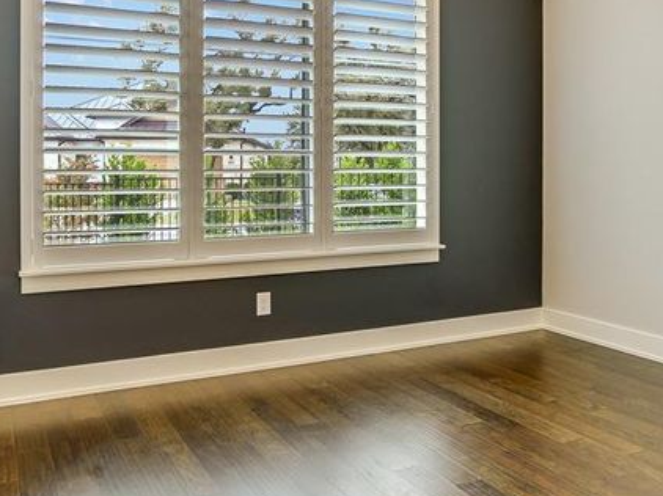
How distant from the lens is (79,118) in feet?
10.7

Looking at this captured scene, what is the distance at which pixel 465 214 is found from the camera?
448 centimetres

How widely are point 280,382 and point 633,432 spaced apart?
164 centimetres

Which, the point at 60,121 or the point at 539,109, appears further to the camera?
the point at 539,109

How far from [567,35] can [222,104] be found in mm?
2366

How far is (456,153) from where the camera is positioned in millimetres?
4389

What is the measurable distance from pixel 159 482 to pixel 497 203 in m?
2.86

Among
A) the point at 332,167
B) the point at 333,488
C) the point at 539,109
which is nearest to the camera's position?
the point at 333,488

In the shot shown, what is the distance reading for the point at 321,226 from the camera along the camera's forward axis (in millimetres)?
3985

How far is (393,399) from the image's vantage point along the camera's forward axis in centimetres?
340

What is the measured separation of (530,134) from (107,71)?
9.11 ft

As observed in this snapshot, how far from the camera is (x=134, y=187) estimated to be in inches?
135

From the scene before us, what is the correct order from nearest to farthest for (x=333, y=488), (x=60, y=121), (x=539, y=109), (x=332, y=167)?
(x=333, y=488) < (x=60, y=121) < (x=332, y=167) < (x=539, y=109)

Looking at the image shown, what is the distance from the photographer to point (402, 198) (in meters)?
4.25

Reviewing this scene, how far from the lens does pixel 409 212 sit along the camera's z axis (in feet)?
14.0

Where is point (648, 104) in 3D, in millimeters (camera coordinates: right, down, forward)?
(1829, -833, 3972)

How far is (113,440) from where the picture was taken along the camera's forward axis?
2.91m

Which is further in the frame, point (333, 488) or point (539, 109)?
point (539, 109)

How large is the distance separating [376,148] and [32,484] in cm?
248

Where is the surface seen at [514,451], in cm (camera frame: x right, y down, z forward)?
(70, 77, 282)

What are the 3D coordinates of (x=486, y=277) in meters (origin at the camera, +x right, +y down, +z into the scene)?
(1.00, 0.18, 4.60)

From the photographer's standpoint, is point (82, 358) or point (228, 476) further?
point (82, 358)

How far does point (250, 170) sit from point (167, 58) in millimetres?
721
